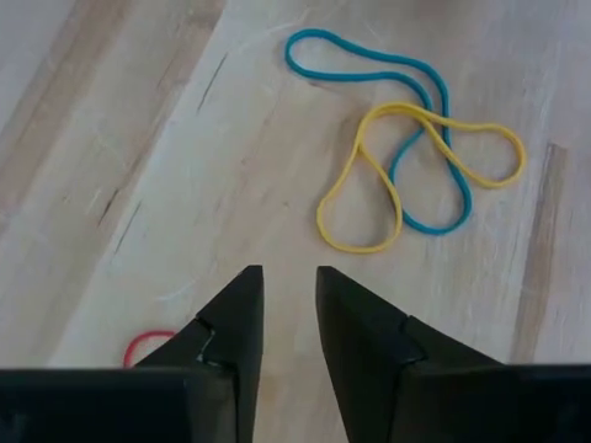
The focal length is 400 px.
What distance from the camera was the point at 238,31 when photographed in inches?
8.13

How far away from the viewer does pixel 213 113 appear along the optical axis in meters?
0.191

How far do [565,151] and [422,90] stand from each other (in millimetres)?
76

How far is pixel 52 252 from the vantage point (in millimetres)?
164

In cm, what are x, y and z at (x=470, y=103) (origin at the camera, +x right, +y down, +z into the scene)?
(8.8, -5.9, 20.9)

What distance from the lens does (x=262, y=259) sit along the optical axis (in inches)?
6.86

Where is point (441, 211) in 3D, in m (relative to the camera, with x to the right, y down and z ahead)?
(0.066, -0.005, 0.191)

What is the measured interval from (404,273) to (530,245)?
61mm

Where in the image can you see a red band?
(149, 347)

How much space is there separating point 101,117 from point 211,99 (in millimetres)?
53

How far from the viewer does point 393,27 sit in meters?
0.218

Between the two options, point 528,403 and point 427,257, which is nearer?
point 528,403

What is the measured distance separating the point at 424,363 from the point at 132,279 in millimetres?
136

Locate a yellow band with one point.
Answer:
(395,108)

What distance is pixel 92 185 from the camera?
17.4cm

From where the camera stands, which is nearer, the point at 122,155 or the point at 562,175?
the point at 122,155

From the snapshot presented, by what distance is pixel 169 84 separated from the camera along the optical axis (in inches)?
7.61

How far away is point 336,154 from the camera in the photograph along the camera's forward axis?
0.632 feet

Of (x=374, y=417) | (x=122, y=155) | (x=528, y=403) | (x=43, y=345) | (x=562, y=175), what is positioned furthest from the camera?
(x=562, y=175)
